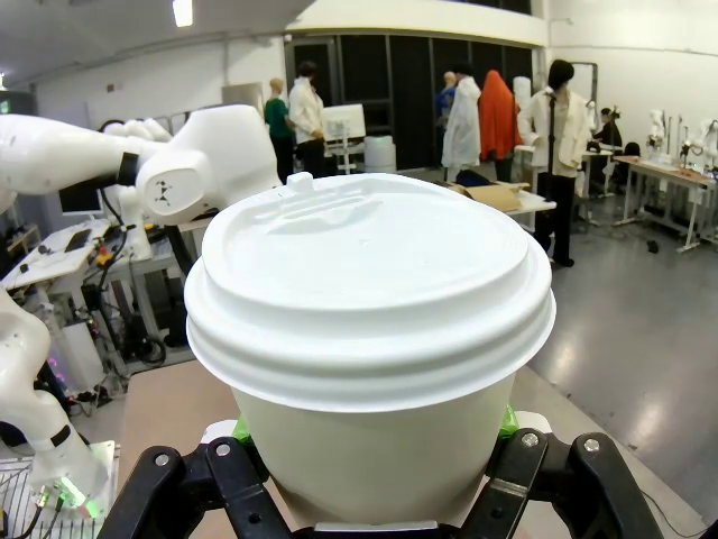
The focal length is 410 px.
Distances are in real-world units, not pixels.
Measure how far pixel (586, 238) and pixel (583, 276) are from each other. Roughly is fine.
1.0 m
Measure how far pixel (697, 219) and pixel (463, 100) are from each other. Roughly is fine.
3.2 m
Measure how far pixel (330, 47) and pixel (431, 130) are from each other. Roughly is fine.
2.3 m
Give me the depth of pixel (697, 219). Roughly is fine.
3.6 m
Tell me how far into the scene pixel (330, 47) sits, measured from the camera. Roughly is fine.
5.9 m
